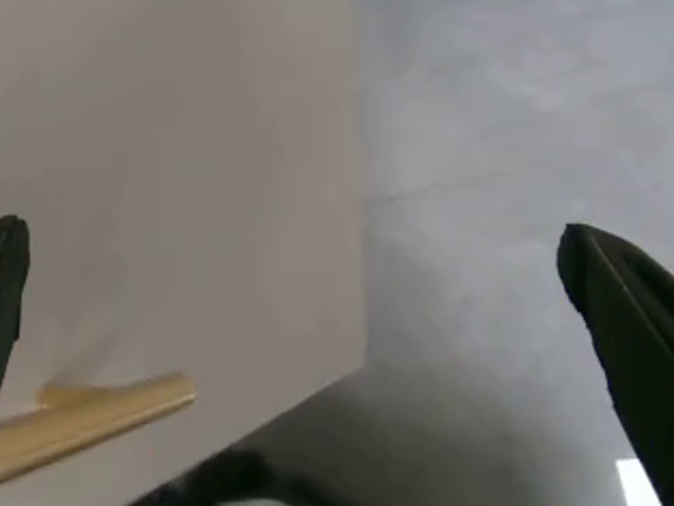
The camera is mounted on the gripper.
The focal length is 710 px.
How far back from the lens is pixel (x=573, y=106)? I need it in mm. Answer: Roughly 748 millimeters
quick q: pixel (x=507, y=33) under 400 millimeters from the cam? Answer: No
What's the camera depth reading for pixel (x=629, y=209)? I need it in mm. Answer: Roughly 727 millimeters
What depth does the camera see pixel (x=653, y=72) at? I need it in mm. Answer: Roughly 732 millimeters
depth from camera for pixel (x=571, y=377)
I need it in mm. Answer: Roughly 729 millimeters
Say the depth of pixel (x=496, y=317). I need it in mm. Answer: Roughly 751 millimeters
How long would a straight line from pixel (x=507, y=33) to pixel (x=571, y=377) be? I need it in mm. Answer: Roughly 362 millimeters
